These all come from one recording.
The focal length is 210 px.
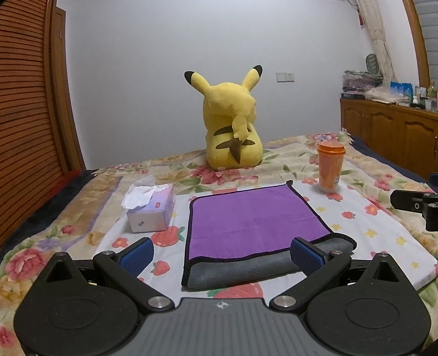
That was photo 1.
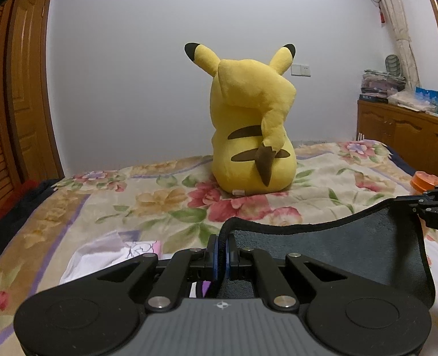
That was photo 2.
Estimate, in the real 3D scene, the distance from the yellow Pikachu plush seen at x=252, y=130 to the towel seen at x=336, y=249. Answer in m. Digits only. 0.375
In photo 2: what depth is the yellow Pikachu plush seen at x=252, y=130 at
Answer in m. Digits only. 0.507
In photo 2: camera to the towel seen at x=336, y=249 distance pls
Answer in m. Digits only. 0.187
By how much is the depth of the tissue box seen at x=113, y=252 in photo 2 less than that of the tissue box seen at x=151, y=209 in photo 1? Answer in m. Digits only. 0.218
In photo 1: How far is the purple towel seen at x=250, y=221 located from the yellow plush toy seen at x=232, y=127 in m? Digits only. 0.458
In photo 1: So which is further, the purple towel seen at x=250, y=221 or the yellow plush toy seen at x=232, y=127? yellow plush toy
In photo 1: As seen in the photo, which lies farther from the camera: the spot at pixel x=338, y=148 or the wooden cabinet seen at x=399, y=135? wooden cabinet seen at x=399, y=135
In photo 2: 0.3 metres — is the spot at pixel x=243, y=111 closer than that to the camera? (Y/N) N
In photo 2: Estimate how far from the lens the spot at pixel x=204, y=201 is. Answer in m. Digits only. 0.531
